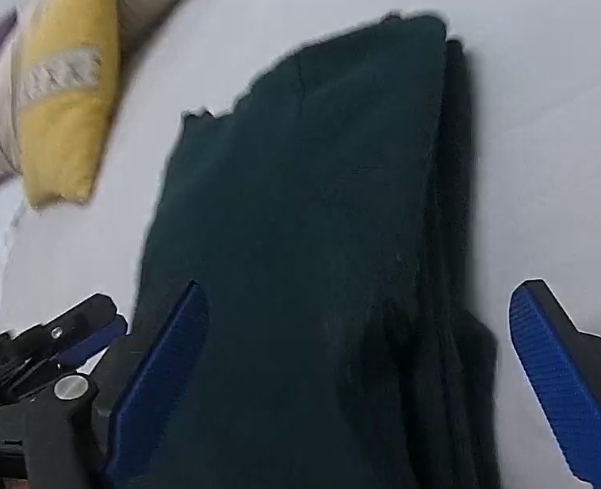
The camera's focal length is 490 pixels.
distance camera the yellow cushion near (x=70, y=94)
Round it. Around 63 centimetres.
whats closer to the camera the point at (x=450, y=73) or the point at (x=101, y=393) The point at (x=101, y=393).
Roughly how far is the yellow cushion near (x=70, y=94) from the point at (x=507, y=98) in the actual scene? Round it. Around 63 centimetres.
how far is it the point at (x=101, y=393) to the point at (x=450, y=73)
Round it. Around 19 centimetres.
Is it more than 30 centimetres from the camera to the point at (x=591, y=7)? No.
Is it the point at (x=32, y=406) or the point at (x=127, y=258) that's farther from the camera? The point at (x=127, y=258).
